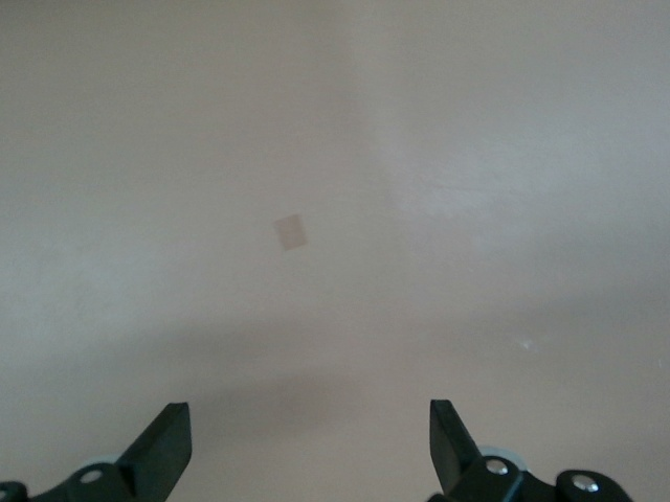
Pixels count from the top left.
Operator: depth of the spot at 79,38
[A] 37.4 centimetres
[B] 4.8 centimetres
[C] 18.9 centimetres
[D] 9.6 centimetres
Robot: A
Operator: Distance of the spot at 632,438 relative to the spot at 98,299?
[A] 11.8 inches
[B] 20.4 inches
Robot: B
